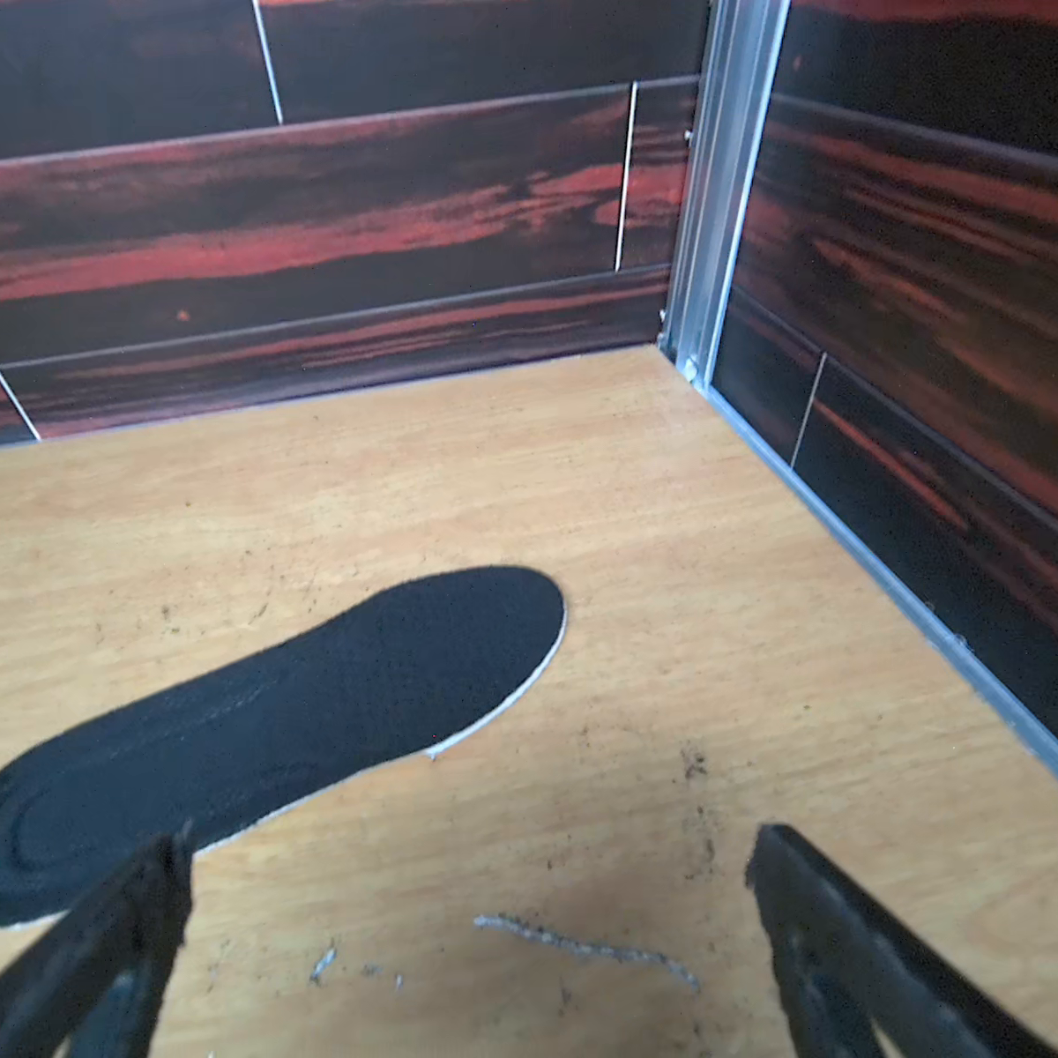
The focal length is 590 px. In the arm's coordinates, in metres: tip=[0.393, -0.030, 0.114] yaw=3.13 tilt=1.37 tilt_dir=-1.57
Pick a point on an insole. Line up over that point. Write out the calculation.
Insole: pixel (395, 677)
Going straight down, the gripper lands at: (481, 1051)
Gap right in the picture ≈ -0.030 m
Gap up in the picture ≈ 0.105 m
Picture right, in the arm's axes = (cos(yaw), sin(yaw)) = (cos(3.13), sin(3.13)) = (-1.000, 0.012)
Picture up, in the arm's axes = (-sin(yaw), cos(yaw)) = (-0.012, -1.000)
Move = gap right · picture right + gap up · picture up = -0.030 · (-1.000, 0.012) + 0.105 · (-0.012, -1.000) = (0.029, -0.105) m
Target = tip + move = (0.393, -0.030) + (0.029, -0.105) = (0.422, -0.135) m
Distance to move = √(0.029² + (-0.105)²) = 0.109 m
Already lined up (within 0.02 m)? 0.109 ≥ 0.02, so no
